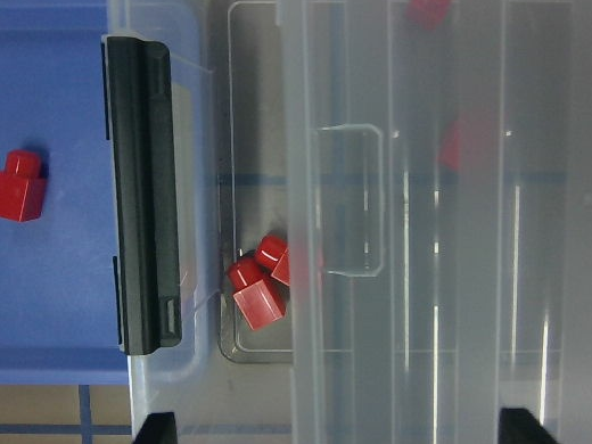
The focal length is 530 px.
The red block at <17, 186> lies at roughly 44.5 cm from the camera.
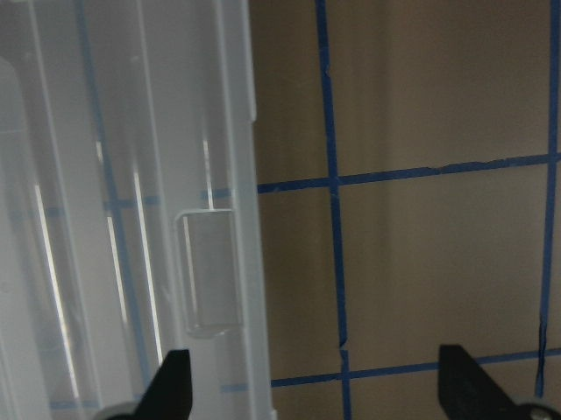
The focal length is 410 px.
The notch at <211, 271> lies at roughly 45.8 cm from the camera.
